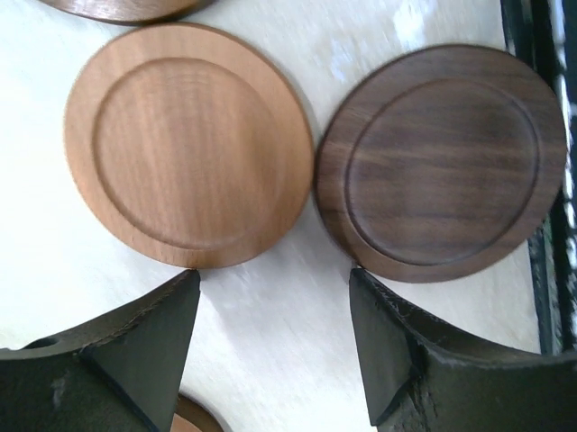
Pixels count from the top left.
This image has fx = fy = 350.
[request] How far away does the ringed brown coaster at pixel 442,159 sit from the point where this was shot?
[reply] Looks like 127 mm.
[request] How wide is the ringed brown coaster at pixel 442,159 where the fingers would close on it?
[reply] It measures about 89 mm.
